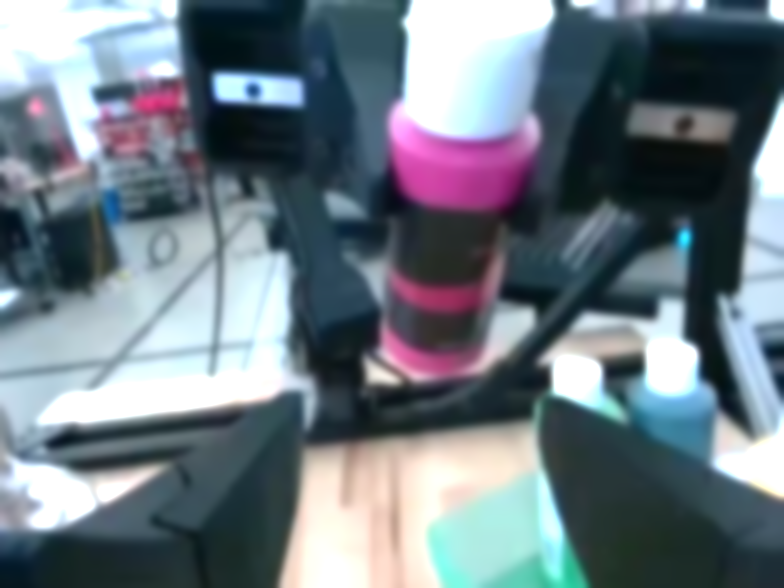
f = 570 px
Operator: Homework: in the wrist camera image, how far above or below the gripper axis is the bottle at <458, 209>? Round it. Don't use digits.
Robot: Up by four centimetres
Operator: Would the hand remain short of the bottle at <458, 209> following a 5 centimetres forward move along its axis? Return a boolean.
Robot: False
